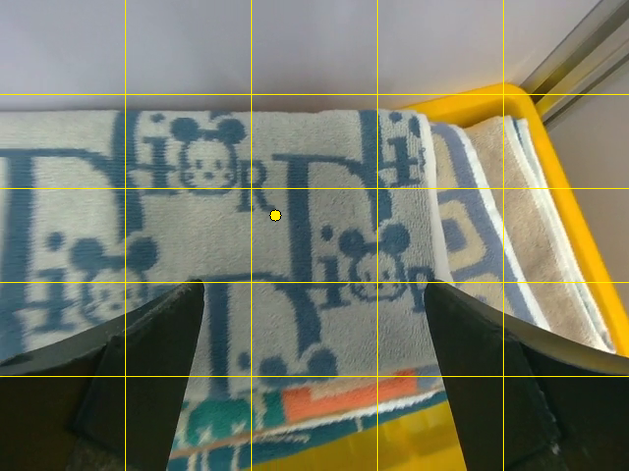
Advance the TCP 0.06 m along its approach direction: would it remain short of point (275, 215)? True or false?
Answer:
False.
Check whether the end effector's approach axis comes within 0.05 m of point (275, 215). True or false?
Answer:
True.
